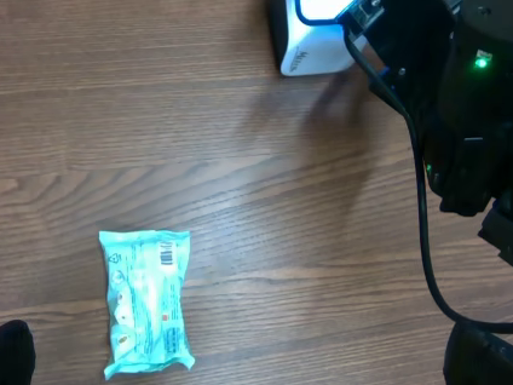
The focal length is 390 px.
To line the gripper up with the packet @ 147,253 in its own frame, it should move 8.1 centimeters to the left and 13.2 centimeters down.
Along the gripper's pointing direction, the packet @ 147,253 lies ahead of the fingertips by 24.2 centimeters.
